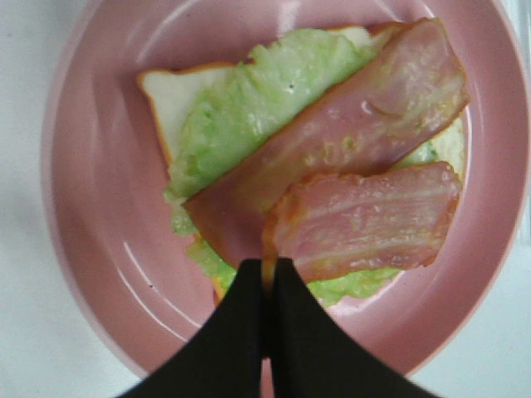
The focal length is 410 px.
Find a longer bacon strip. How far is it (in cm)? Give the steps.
Position in the image: (371, 119)
Opposite edges: (212, 246), (454, 54)
Size in pixels = √((454 - 212)² + (246 - 54)²) = 309 px
Real size ≈ 12.4 cm
Depth = focal length · real size / size in pixels = 410 · 12.4 / 309 = 16.5 cm
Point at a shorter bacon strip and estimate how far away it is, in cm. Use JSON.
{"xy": [340, 224], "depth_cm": 15.2}
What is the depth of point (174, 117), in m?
0.144
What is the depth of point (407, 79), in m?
0.162
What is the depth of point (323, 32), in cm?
15.1
